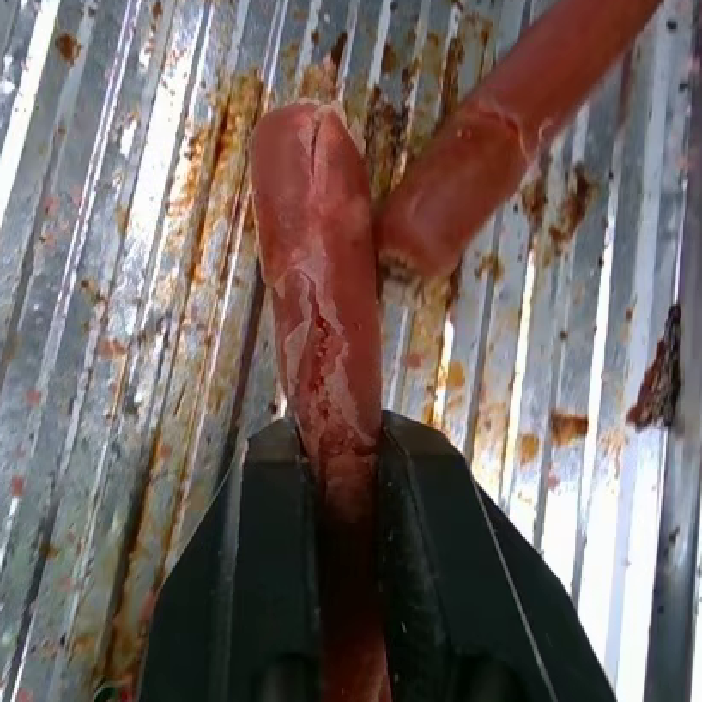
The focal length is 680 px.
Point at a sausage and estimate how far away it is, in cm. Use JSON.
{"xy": [476, 162], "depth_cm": 10.2}
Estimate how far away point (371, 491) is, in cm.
8.7
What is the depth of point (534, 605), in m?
0.064
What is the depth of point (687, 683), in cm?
9.9
